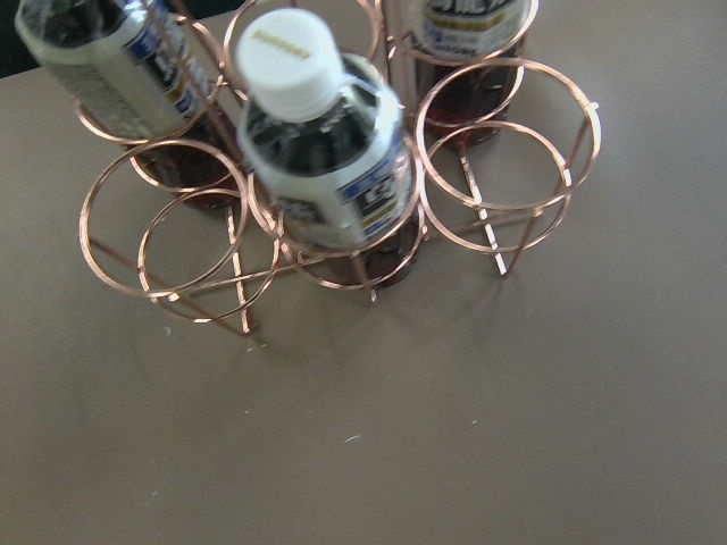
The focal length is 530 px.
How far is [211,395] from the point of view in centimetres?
35.6

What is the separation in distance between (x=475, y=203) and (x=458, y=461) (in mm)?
158

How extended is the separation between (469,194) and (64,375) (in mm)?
312

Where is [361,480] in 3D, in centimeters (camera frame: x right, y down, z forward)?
(-0.1, 12.8, 33.0)

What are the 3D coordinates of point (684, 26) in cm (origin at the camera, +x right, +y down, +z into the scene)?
(23.0, -17.9, 37.6)

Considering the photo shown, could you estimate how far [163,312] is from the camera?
37.5 cm

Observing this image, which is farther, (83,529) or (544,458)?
(83,529)

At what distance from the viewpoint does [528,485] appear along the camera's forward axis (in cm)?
31.7

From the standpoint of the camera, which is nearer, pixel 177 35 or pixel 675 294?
pixel 177 35

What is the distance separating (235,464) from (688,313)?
0.303 m

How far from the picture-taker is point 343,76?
0.187 m

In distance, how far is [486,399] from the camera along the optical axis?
1.091ft

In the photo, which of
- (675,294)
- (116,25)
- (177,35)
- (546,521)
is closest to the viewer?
(116,25)

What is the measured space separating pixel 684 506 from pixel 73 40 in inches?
15.64

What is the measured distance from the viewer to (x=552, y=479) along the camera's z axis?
0.316 metres

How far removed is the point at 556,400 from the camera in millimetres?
327

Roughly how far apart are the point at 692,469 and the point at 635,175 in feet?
0.615

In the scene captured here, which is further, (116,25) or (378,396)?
(378,396)

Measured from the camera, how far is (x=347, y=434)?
33.8 centimetres

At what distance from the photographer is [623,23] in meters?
0.383

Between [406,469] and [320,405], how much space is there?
67 millimetres

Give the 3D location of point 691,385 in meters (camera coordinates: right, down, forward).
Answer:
(0.198, 0.067, 0.319)

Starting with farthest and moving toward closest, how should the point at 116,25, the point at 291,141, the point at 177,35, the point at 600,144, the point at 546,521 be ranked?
the point at 600,144 > the point at 546,521 > the point at 177,35 > the point at 116,25 > the point at 291,141
